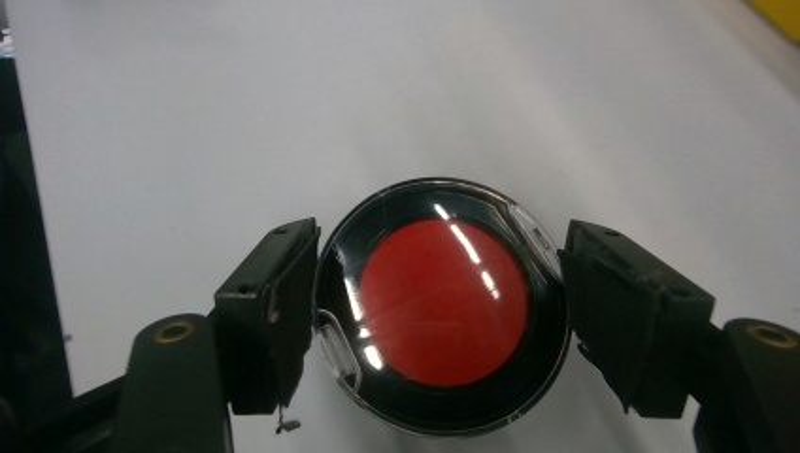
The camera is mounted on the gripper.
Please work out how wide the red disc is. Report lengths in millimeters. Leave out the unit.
34
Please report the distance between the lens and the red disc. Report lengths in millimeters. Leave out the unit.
83
